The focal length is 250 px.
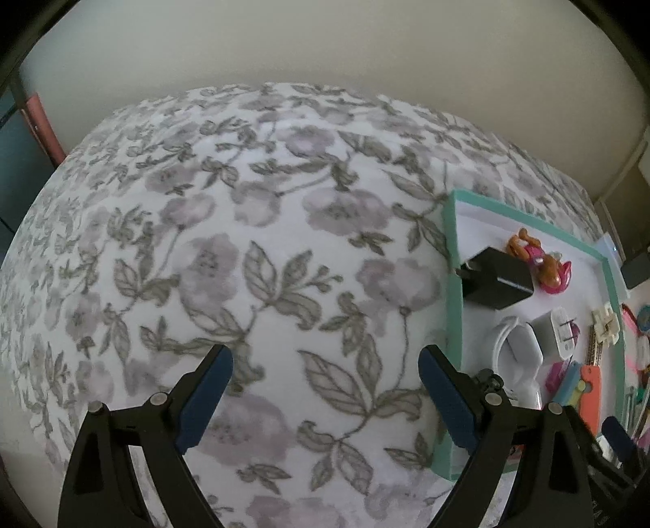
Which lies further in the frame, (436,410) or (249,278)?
(249,278)

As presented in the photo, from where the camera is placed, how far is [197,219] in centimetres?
21.2

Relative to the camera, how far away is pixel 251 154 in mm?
248

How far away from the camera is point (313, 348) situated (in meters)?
0.165

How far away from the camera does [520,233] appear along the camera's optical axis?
0.592 ft

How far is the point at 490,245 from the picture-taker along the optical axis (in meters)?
0.200

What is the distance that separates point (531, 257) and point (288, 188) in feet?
0.788

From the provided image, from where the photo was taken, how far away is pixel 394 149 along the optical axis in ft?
0.789

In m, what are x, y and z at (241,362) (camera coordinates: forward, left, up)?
(0.159, 0.057, -0.058)

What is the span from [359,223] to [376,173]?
0.228ft

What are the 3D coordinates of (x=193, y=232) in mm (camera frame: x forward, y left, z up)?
(205, 121, 43)

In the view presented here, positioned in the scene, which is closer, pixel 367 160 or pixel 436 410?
pixel 436 410

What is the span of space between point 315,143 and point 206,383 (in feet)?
0.846

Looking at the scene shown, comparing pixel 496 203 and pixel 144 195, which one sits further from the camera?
pixel 144 195

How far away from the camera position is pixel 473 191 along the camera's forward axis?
0.230m

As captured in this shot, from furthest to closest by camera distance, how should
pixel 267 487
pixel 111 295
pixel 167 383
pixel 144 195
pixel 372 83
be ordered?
pixel 372 83 > pixel 144 195 > pixel 111 295 > pixel 167 383 > pixel 267 487

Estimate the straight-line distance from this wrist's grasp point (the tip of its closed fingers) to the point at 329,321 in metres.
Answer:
0.043

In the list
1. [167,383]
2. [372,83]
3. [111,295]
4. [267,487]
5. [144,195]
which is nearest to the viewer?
[267,487]

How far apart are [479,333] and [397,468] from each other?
11.8 cm

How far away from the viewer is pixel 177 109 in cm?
33.4

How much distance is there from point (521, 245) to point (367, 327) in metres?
0.177

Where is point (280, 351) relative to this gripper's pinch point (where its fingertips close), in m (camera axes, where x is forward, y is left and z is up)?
(0.033, 0.030, -0.015)

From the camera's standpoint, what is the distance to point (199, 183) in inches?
9.17

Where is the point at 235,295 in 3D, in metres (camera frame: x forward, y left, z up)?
(0.180, 0.067, -0.013)

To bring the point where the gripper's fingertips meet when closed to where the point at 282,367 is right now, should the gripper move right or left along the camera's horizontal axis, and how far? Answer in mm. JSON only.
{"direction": "left", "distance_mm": 27}

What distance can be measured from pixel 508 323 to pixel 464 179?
172mm

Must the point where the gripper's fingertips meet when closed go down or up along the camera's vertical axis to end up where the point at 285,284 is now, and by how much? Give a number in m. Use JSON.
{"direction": "up", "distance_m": 0.031}
